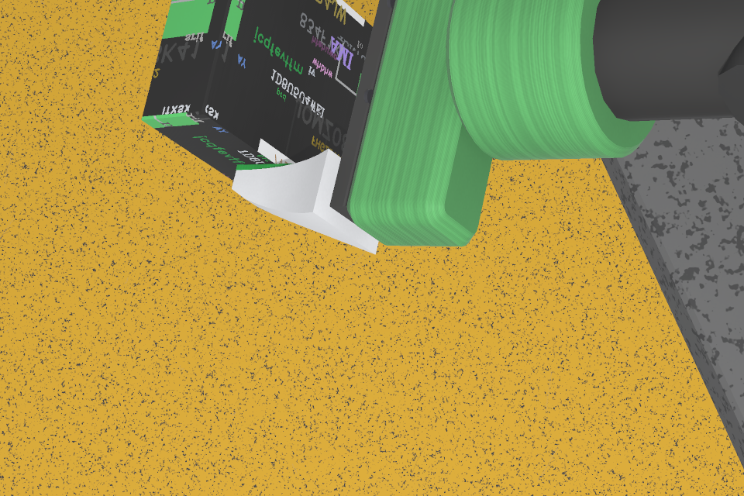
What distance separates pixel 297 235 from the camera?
1323 mm

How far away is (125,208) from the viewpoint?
1.33 m

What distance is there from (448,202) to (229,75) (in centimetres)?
8.8

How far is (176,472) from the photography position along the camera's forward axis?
127.8 cm

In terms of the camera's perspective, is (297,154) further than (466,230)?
Yes

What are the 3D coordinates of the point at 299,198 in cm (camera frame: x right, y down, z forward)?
(-2.3, -1.6, 50.2)

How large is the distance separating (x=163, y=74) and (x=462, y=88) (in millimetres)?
106

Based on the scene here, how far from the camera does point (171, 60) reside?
514 millimetres

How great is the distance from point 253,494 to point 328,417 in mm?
87

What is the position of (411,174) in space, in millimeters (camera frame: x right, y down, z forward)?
(12, -22, 477)

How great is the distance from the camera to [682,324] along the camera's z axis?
2.067 ft

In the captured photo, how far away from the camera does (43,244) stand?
132.5 centimetres

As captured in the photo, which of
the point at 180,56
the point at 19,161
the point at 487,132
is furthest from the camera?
the point at 19,161

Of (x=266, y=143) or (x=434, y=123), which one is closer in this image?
(x=434, y=123)

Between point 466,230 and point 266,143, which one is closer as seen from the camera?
point 466,230

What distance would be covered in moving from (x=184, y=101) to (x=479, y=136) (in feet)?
0.32

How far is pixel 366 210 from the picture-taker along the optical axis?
48.3 cm

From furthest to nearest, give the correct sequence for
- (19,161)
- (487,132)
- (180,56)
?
(19,161) > (180,56) > (487,132)

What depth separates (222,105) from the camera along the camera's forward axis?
1.660 ft

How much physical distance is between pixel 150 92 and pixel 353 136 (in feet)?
0.23

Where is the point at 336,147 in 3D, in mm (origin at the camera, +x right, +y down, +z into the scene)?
(-12, -35, 558)

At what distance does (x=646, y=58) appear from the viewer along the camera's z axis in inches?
17.47

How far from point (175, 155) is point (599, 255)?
36.6 cm
